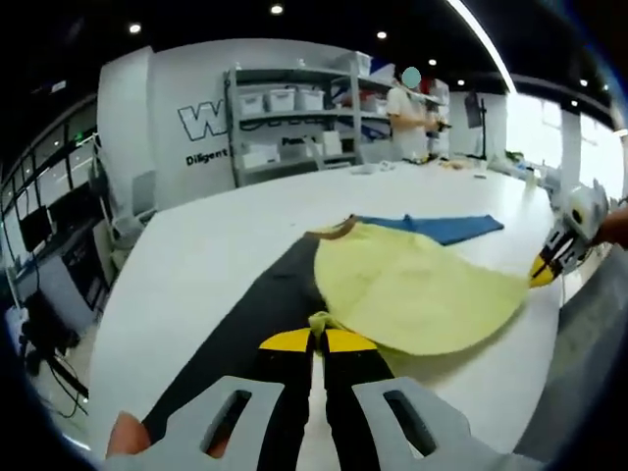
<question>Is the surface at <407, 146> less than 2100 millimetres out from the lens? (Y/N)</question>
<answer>Y</answer>
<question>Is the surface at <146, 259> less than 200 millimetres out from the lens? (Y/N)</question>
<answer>N</answer>
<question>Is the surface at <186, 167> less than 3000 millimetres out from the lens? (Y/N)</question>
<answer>Y</answer>
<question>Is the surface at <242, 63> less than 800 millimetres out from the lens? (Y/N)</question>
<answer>N</answer>
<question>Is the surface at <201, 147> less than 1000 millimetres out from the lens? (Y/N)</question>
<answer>N</answer>
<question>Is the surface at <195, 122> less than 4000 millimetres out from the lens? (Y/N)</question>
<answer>Y</answer>
